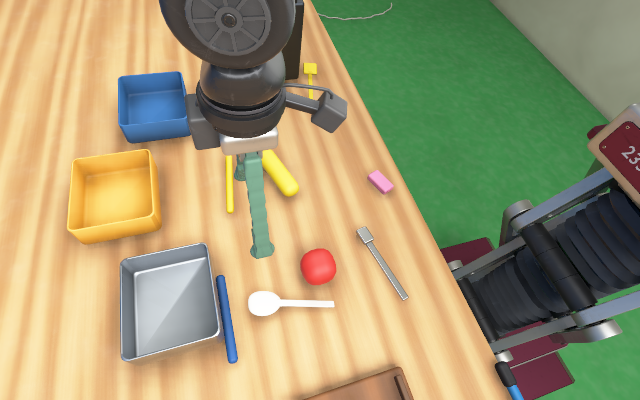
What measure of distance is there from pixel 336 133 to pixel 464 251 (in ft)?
2.672

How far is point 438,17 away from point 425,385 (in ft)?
9.033

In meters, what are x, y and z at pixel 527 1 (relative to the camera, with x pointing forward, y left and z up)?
(2.511, -1.516, 1.451)

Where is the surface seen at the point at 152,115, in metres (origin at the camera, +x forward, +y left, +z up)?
(0.698, 0.340, 0.172)

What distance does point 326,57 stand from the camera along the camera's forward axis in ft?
2.869

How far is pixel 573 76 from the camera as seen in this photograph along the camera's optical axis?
2.299 m

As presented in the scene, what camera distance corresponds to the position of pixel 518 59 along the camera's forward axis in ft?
7.875

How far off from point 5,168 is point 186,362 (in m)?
0.474

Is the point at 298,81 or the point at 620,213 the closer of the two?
the point at 620,213

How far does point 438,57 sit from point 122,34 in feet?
6.623

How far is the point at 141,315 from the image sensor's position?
493 mm

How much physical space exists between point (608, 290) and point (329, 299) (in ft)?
1.624

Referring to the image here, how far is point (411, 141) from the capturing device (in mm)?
1844

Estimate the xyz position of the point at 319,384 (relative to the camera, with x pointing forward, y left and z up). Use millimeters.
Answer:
(475, 1, -255)

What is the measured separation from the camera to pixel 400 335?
524mm

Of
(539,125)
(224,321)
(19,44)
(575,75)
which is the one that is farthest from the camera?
(575,75)

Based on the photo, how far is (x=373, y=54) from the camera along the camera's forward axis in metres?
2.228

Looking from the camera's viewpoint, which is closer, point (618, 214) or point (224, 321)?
point (224, 321)

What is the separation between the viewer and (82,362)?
0.456 metres

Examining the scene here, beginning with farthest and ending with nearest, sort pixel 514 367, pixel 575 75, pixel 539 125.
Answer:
1. pixel 575 75
2. pixel 539 125
3. pixel 514 367

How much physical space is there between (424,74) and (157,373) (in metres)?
2.187

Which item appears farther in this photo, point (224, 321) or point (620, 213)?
point (620, 213)

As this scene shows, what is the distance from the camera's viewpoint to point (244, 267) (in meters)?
0.552
